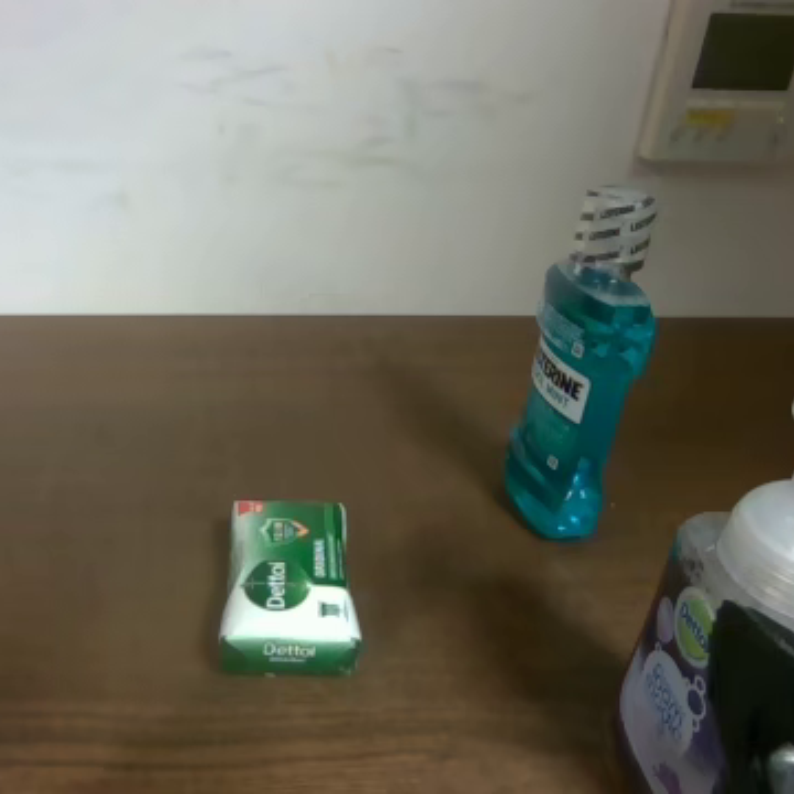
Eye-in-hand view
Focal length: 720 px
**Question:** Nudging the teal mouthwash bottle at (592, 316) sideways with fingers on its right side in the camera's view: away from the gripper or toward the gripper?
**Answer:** toward the gripper

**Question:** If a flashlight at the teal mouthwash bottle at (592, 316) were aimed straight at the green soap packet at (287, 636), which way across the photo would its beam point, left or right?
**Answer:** left

